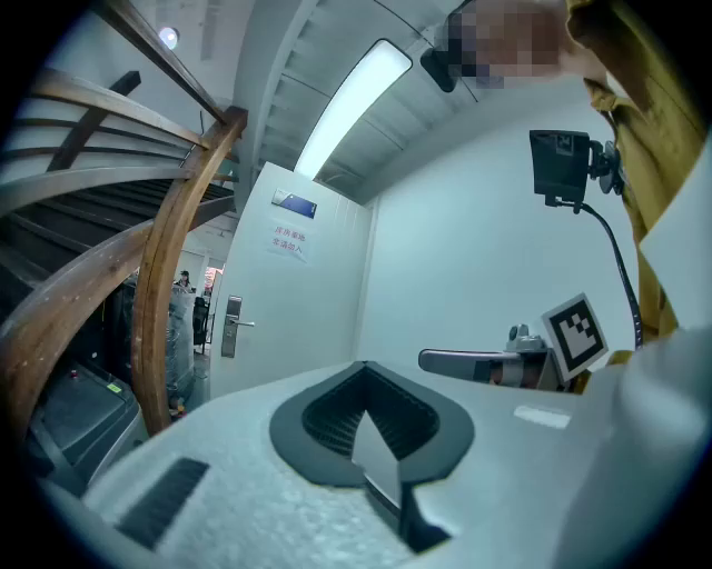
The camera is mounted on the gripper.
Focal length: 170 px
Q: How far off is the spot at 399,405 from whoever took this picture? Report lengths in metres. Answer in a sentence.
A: Measured from the camera, the spot at 399,405 is 0.073 m away.
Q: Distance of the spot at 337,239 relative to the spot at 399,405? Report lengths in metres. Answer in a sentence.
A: Measured in 3D, the distance from the spot at 399,405 to the spot at 337,239 is 1.147 m.
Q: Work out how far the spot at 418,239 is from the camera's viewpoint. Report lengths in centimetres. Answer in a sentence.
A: From the lens, the spot at 418,239 is about 90.0 cm away.
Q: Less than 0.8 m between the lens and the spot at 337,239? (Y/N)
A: N
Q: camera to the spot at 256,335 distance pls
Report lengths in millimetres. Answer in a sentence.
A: Looking through the camera, the spot at 256,335 is about 835 mm away.
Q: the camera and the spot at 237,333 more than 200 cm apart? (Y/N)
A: N
